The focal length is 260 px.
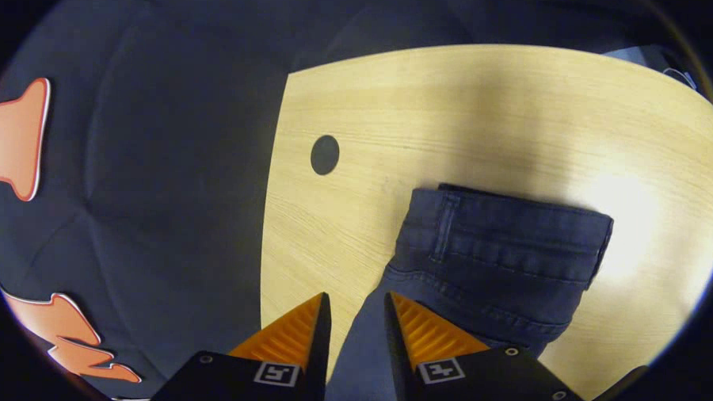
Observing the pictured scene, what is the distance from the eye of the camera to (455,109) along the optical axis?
215 mm

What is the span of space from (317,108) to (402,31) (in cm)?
28.7

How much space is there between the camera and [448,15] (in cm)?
38.7

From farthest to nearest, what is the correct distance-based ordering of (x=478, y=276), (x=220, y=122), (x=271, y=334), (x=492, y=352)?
(x=220, y=122) > (x=478, y=276) > (x=271, y=334) > (x=492, y=352)

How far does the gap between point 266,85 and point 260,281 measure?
41.7cm

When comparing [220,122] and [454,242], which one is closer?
[454,242]

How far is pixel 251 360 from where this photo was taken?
0.069 meters

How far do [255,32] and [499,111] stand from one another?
0.362m

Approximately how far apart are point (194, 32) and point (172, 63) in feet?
0.195

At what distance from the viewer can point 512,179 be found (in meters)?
0.185

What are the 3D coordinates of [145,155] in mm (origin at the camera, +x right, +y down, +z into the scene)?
(-272, -63, 240)

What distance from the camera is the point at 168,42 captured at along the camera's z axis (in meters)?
0.198

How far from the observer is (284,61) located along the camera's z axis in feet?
1.164

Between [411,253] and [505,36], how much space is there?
592 millimetres

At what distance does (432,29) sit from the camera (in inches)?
16.16

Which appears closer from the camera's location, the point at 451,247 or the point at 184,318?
the point at 451,247

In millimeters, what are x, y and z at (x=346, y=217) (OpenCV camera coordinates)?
(-12, 24, 311)

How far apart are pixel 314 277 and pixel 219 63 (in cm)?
38.4

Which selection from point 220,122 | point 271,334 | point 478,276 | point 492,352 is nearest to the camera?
point 492,352

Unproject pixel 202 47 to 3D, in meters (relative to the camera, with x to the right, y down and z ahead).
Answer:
(-0.212, -0.239, 0.241)

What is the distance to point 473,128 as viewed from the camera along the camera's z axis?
0.205m

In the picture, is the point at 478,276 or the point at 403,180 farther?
the point at 403,180

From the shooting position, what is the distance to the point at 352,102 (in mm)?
297
